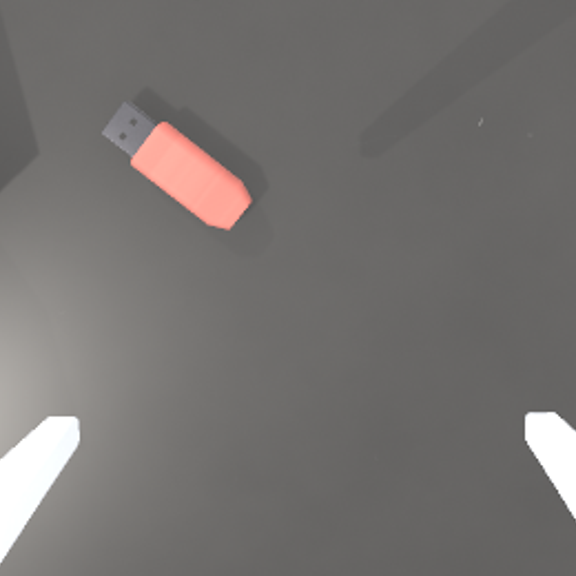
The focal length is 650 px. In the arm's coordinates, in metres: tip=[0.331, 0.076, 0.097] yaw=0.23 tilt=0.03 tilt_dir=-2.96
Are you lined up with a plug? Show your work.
Plug: pixel (178, 167)
Going straight down, the gripper lands at: (313, 305)
Gap right in the picture ≈ -0.040 m
Gap up in the picture ≈ 0.045 m
Picture right, in the arm's axes = (cos(yaw), sin(yaw)) = (cos(0.23), sin(0.23)) = (0.974, 0.228)
Picture up, in the arm's axes = (-sin(yaw), cos(yaw)) = (-0.228, 0.974)
Move = gap right × picture right + gap up × picture up = -0.040 × (0.974, 0.228) + 0.045 × (-0.228, 0.974) = (-0.049, 0.035) m
Target = tip + move = (0.331, 0.076) + (-0.049, 0.035) = (0.282, 0.111) m
Length of the move = √((-0.049)² + 0.035²) = 0.060 m
Lined up (within 0.02 m)? 0.060 ≥ 0.02, so no
